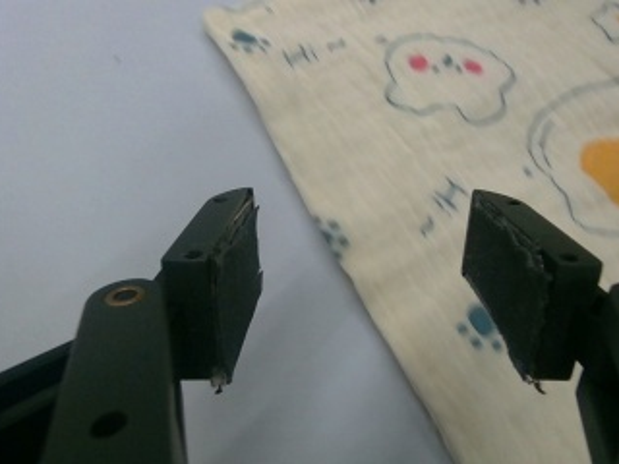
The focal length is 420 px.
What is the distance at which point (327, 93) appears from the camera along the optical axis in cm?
17.9

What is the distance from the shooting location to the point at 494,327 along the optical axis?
0.453ft

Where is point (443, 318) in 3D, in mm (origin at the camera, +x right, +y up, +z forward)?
(46, -29, 140)

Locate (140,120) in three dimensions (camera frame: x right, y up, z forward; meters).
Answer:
(-0.068, 0.045, 0.174)

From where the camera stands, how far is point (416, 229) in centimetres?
15.3

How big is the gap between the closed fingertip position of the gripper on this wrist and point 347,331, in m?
0.04

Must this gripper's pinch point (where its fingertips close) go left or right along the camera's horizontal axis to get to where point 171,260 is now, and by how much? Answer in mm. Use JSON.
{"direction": "left", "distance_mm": 41}

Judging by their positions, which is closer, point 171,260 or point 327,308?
point 171,260

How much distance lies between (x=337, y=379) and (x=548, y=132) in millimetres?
132

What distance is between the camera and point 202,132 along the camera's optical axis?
0.17m

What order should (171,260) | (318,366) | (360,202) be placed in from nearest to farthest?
(171,260) → (318,366) → (360,202)

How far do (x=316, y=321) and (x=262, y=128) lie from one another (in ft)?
0.27

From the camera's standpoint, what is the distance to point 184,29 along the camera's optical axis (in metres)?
0.19

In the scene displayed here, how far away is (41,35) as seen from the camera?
192 millimetres

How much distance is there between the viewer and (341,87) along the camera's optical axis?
18.0cm

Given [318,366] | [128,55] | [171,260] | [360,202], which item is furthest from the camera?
[128,55]

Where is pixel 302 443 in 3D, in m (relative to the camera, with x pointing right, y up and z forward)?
(-0.002, -0.063, 0.125)

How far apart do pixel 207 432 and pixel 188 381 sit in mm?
16

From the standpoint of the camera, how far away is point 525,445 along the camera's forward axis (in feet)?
0.41

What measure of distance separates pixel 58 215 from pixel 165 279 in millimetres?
105

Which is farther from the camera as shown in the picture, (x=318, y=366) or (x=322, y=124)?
(x=322, y=124)

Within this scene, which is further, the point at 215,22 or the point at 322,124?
the point at 215,22

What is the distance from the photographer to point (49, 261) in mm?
149

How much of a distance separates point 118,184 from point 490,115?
5.97 inches

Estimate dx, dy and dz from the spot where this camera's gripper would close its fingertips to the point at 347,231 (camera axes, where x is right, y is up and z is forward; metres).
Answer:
(-0.003, 0.002, 0.042)

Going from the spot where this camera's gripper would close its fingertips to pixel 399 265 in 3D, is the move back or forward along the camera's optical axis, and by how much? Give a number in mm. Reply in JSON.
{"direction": "forward", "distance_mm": 37}
